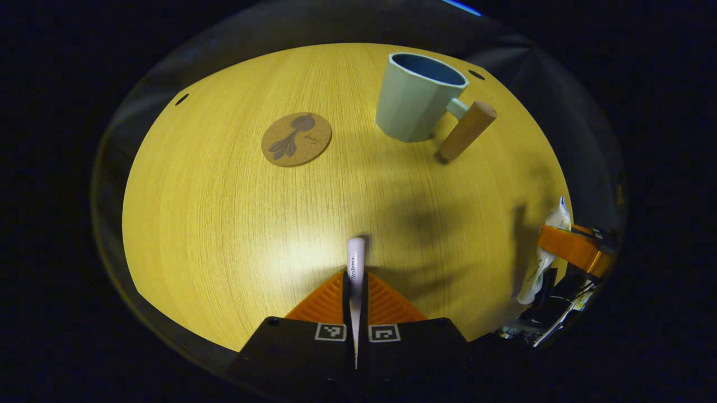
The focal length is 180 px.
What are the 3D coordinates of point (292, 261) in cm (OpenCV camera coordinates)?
(-6.3, 6.1, 15.8)

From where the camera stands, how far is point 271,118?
19.0 cm

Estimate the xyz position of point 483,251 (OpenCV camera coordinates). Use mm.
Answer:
(145, 59, 164)

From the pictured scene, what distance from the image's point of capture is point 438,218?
16.9 centimetres

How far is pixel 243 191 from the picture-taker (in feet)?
0.56

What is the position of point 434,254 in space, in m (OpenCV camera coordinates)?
(0.078, 0.056, 0.163)

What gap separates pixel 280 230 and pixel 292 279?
57mm

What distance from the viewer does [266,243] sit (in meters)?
0.16

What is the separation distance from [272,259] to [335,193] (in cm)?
9.9

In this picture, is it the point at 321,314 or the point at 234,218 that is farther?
the point at 234,218

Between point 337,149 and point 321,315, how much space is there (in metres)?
0.17

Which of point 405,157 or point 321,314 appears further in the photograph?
point 405,157

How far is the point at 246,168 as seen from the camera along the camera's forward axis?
17.7 cm

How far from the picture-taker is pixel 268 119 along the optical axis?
0.621ft

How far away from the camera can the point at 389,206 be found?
17.0cm

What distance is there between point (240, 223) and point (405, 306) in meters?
0.18

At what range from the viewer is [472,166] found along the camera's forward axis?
181 mm

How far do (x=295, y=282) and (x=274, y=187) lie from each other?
4.40 inches

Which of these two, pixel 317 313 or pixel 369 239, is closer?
pixel 317 313

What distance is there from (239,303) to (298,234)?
13.0 centimetres

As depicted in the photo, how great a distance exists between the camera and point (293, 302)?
5.90 inches
